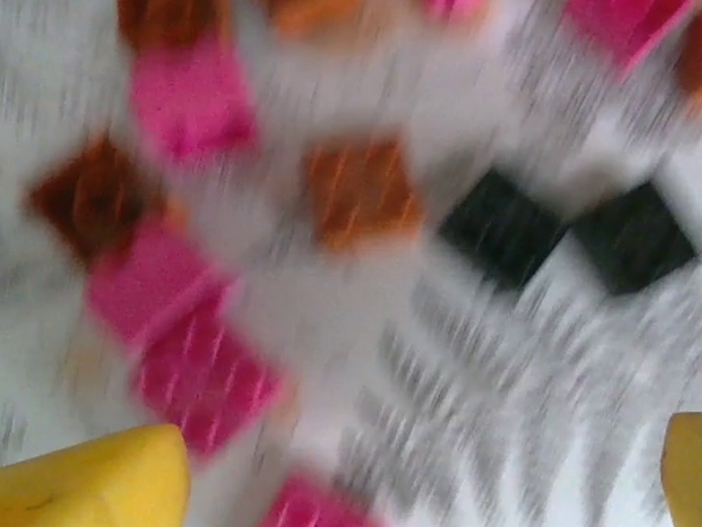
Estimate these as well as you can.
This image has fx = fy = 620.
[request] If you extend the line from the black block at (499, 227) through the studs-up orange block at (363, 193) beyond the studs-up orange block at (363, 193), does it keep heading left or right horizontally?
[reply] left
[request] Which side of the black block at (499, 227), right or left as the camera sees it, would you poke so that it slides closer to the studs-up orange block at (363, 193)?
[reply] right
